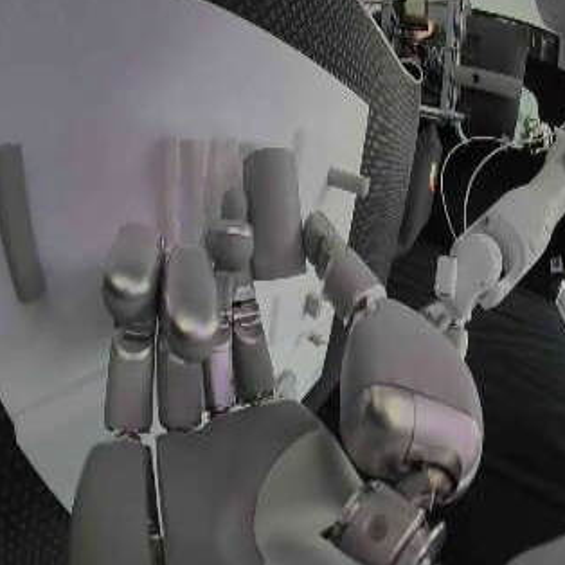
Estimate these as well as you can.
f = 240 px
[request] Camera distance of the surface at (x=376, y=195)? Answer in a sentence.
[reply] Relative to the camera, the surface at (x=376, y=195) sits at a depth of 401 millimeters.
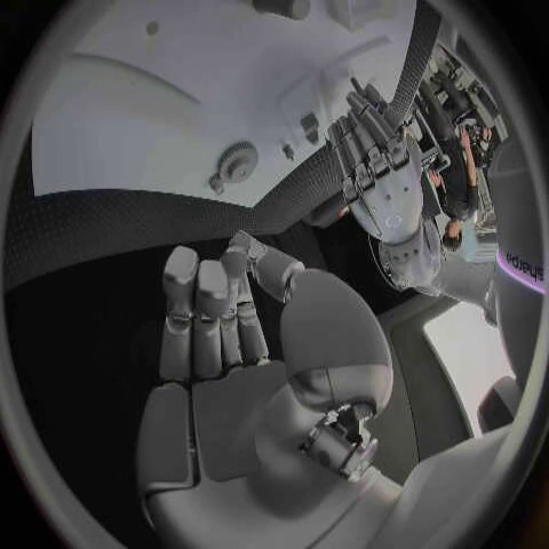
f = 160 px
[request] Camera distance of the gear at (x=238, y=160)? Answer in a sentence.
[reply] Relative to the camera, the gear at (x=238, y=160) sits at a depth of 183 millimeters.
